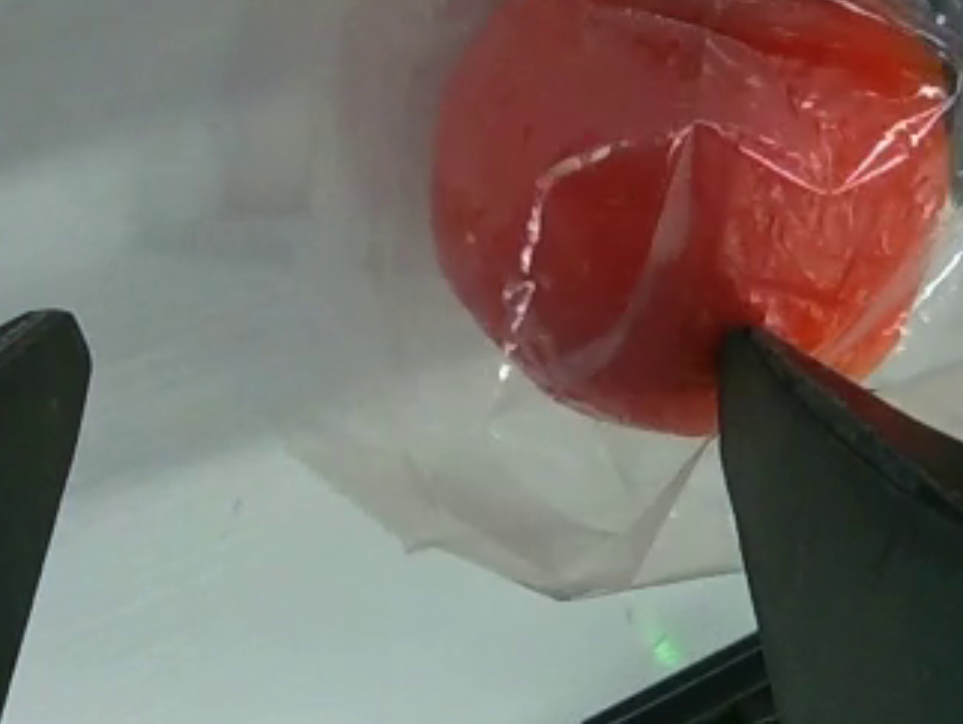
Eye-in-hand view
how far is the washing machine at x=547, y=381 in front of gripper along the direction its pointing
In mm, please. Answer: not in the image
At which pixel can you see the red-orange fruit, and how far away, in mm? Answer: x=695, y=207, 138 mm
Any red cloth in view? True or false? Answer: false
